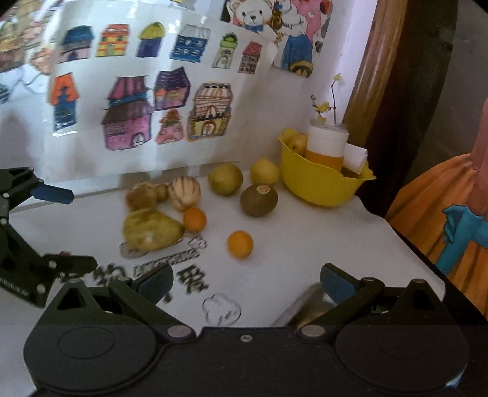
If the left and right halves of the photo were swapped, would the part of the yellow bowl near (321, 185) end up in the right half?
no

Which side of the small yellow-green fruit near (265, 173), right or left from the camera's view, is farther from the striped melon-like fruit near (183, 191) for a hand to reach in?
right

In the camera image, which way should you move to go from the small yellow-green fruit near (265, 173) toward the striped melon-like fruit near (183, 191), left or right?
left

If the image were cropped to keep only x < width / 2, would the part of the yellow bowl near (321, 185) be cut out?
yes

